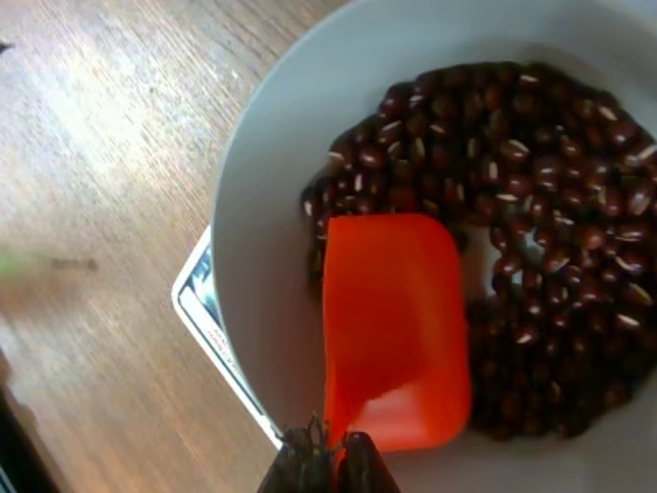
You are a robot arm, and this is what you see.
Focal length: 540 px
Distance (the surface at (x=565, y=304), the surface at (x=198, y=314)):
16.5 cm.
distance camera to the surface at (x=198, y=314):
24.5 cm.
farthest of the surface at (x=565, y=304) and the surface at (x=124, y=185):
The surface at (x=124, y=185).
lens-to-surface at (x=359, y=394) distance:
11.4 cm.
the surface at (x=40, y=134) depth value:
31.1 cm.
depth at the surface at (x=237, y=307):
14.6 cm.
